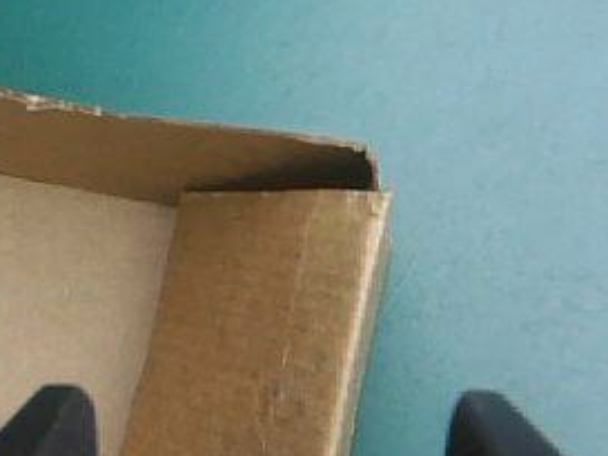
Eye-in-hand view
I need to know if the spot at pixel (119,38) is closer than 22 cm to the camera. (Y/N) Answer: N
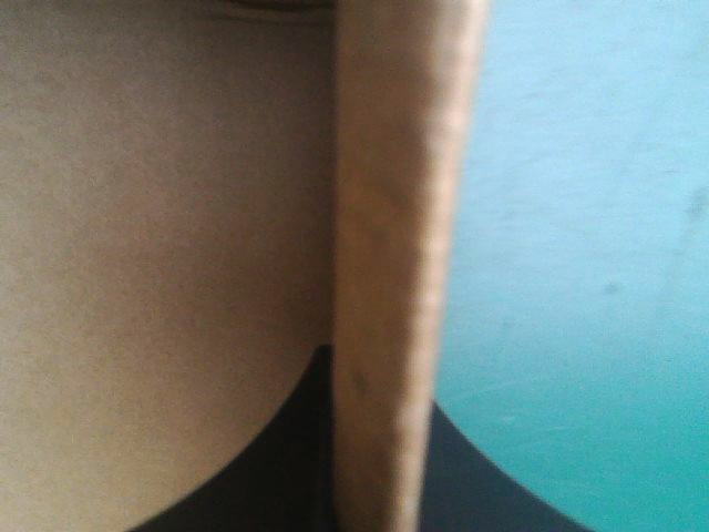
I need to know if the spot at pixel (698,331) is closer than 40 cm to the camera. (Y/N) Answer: Y
